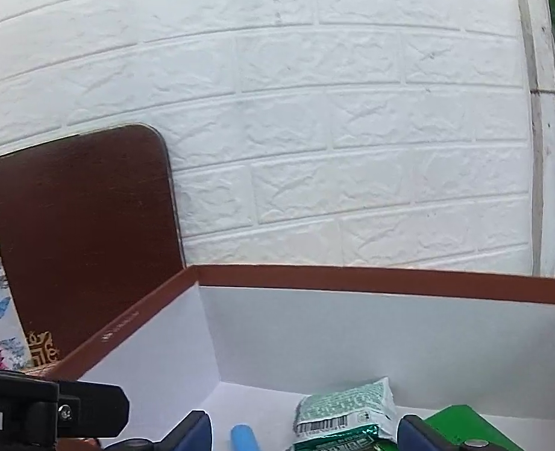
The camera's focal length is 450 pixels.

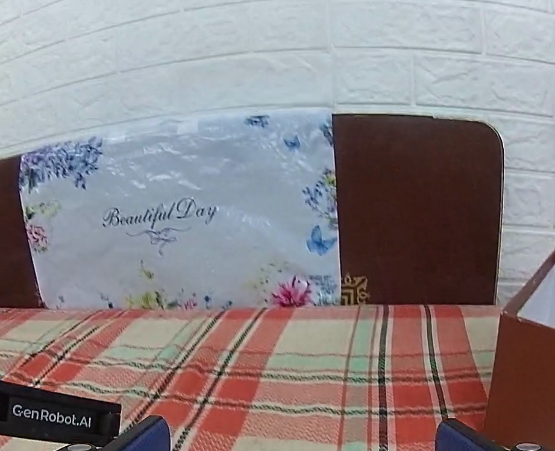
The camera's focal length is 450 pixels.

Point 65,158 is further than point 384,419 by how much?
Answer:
Just about 10.8 in.
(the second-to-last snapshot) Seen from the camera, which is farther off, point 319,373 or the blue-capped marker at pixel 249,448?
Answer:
Point 319,373 is deeper.
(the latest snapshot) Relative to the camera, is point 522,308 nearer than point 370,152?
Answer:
yes
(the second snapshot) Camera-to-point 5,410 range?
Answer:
4.9 in from the camera.
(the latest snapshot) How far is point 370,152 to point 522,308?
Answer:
Straight line: 11.4 in.
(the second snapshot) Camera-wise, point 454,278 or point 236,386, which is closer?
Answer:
The closer one is point 236,386.
